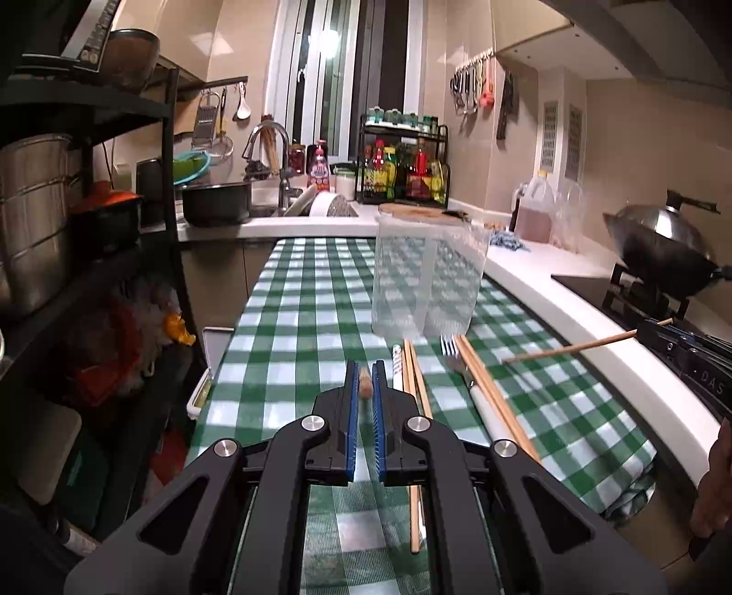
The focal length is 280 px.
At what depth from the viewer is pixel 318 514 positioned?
0.521 ft

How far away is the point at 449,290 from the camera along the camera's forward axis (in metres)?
0.360

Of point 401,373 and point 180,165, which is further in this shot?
point 180,165

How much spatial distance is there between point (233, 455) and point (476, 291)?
36.5 cm

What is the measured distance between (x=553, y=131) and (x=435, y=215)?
0.594 meters

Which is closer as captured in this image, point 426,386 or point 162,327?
point 426,386

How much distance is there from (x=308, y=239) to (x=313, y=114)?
0.854 meters

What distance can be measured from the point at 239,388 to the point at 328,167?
48.80 inches

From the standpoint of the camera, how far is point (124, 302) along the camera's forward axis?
0.591 meters

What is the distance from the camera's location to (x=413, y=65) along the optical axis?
108.7cm

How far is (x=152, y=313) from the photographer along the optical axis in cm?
69.8

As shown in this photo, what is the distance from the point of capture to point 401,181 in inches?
47.22

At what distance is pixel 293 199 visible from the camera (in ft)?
3.658

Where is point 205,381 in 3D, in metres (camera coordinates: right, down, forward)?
(-0.564, 0.290, 0.835)

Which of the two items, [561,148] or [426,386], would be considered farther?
[561,148]

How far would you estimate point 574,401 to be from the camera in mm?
262

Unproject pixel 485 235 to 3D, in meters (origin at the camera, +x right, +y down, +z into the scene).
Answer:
(0.150, -0.079, 0.329)

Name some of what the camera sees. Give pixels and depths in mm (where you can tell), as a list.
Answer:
- black shelf rack [172, 198]: 628 mm
- clear plastic container [428, 279]
- wooden chopstick [365, 382]
